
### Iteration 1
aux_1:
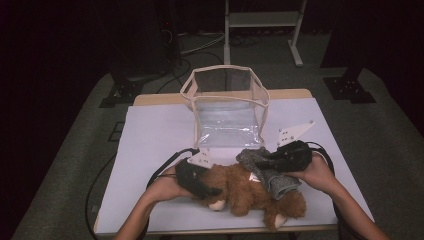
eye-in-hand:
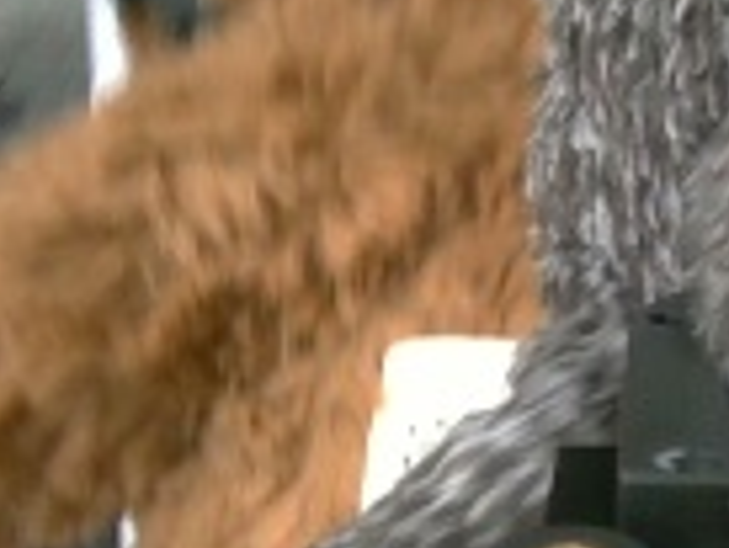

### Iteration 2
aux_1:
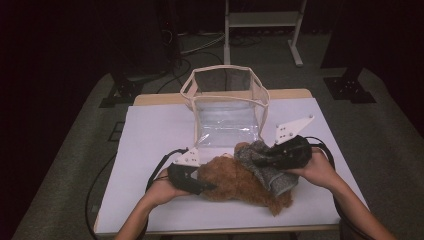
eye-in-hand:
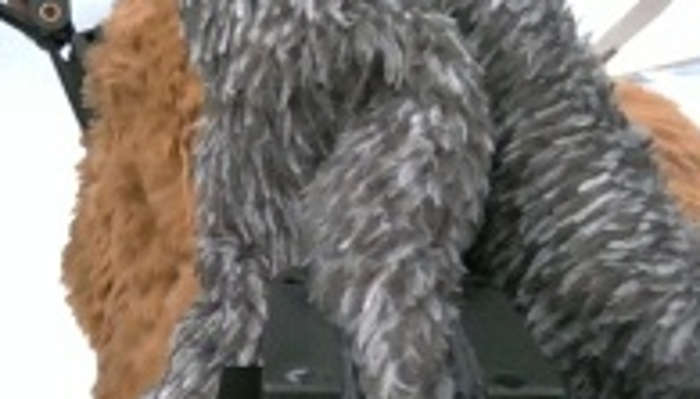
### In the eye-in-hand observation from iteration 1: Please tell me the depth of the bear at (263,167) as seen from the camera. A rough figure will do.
0.18 m

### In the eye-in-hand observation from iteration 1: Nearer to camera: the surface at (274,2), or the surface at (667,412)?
the surface at (667,412)

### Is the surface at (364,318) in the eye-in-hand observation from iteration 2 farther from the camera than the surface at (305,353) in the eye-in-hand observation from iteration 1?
no

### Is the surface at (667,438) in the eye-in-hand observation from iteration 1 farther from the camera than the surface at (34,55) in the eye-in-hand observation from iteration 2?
no

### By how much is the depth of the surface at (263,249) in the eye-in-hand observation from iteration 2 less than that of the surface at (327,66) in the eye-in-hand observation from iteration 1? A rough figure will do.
0.08 m

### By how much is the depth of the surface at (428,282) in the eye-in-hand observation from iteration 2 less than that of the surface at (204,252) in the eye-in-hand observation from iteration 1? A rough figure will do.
0.09 m

